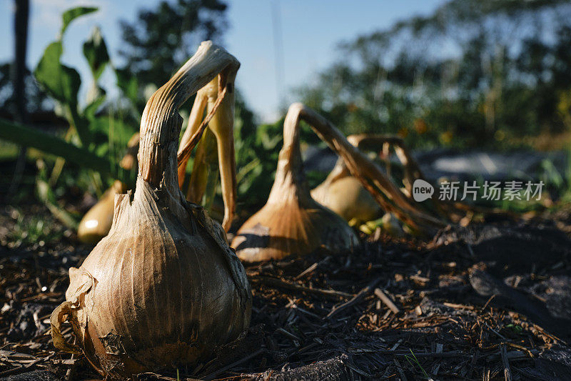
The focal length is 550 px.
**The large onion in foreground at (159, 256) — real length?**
7.0 inches.

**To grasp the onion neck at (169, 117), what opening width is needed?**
0.8 inches.

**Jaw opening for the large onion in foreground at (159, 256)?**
3.2 inches.

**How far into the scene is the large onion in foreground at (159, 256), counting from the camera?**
11.2 inches.

